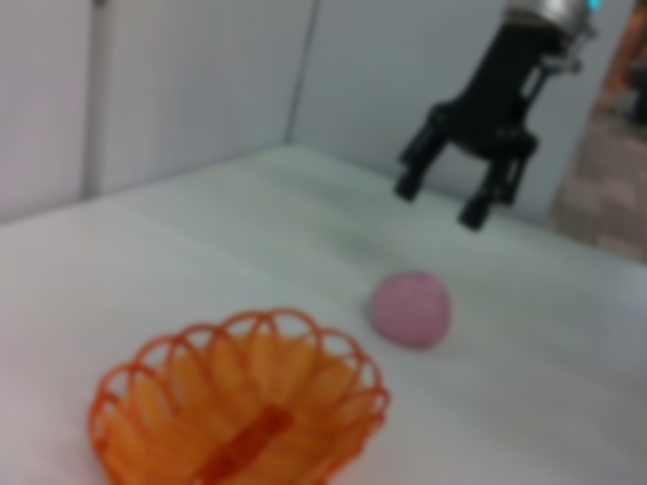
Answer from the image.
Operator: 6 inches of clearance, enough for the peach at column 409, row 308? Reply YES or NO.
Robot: YES.
